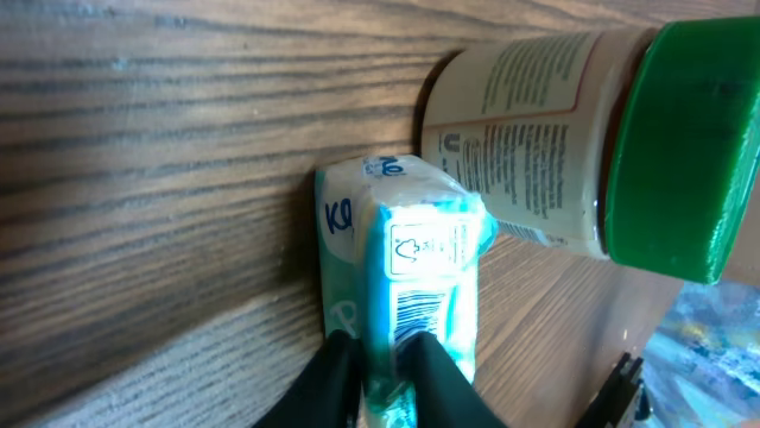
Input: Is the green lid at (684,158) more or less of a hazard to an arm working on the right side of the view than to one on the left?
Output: more
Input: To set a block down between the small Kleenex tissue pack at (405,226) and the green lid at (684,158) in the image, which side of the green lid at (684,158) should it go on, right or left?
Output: left
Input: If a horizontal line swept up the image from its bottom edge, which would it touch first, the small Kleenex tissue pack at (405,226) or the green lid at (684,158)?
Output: the small Kleenex tissue pack
